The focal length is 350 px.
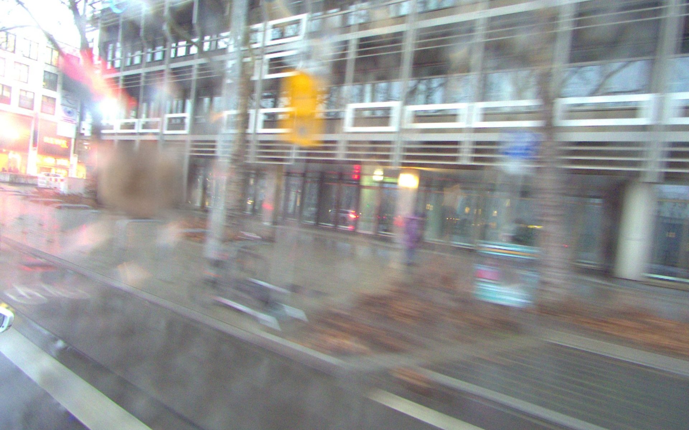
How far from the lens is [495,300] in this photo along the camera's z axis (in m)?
5.40

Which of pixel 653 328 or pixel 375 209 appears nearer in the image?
pixel 653 328

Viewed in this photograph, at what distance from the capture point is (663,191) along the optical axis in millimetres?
10915

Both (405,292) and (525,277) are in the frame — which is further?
(405,292)

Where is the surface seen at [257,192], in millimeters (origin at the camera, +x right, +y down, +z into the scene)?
(-5670, -1948, 22596)

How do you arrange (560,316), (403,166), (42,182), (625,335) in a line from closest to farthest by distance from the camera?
(625,335) → (560,316) → (403,166) → (42,182)

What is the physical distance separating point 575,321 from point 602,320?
544 millimetres

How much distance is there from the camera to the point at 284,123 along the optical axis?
4449mm

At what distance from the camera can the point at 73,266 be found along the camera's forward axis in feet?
21.6

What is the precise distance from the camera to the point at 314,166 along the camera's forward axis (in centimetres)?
1800

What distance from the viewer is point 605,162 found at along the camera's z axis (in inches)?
434

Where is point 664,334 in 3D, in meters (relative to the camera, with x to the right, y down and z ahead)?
(4.92, 1.64, 5.47)

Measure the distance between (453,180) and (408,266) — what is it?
7.51 m

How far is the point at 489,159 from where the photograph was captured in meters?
12.7

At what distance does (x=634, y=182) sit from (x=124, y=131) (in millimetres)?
26403

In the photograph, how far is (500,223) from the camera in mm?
15787

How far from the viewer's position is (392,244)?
15715 mm

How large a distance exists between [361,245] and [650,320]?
30.9ft

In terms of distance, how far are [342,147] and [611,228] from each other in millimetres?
10539

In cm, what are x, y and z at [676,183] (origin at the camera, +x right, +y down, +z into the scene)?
(1009, -122, 1082)

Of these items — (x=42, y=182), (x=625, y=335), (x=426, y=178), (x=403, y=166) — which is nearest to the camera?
(x=625, y=335)

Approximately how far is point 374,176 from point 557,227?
1224 centimetres

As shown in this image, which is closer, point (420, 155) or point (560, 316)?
point (560, 316)
